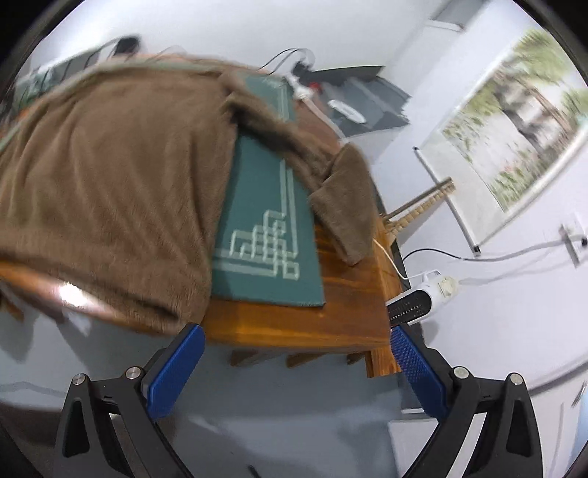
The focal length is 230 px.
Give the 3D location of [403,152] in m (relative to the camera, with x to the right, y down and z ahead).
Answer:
(0.711, -0.715, 1.283)

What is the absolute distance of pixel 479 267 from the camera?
2.497 ft

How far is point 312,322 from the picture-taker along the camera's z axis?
0.221 metres

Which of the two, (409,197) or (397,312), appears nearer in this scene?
(397,312)

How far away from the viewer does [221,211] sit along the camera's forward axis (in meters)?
0.232

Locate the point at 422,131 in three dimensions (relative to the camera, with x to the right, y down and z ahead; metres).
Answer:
(0.799, -0.817, 1.124)

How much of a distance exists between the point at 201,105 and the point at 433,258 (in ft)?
3.804

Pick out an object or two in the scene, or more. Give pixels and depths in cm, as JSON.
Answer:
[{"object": "sweater", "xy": [110, 183], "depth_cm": 17.7}, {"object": "black grille", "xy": [415, 298], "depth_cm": 51.8}]

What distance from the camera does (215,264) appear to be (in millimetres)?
204

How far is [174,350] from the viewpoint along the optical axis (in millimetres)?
79

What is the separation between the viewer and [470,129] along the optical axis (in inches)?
30.79

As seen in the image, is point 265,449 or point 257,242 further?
point 265,449

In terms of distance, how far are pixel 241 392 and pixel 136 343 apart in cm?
45.8

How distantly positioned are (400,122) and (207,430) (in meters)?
2.012

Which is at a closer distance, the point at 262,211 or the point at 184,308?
the point at 184,308

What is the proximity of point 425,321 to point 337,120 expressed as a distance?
134.5 cm

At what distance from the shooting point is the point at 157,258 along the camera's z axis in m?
0.166

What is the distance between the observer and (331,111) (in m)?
1.328
